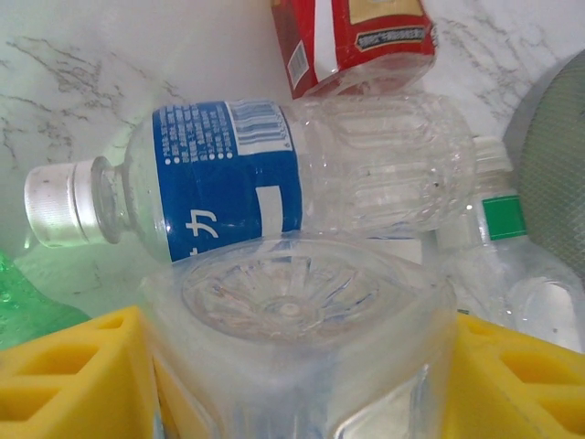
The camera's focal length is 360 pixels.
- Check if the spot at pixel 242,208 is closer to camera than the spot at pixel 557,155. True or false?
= true
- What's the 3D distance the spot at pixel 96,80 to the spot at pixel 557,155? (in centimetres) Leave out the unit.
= 22.3
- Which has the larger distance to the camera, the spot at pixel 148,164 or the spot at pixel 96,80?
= spot at pixel 96,80
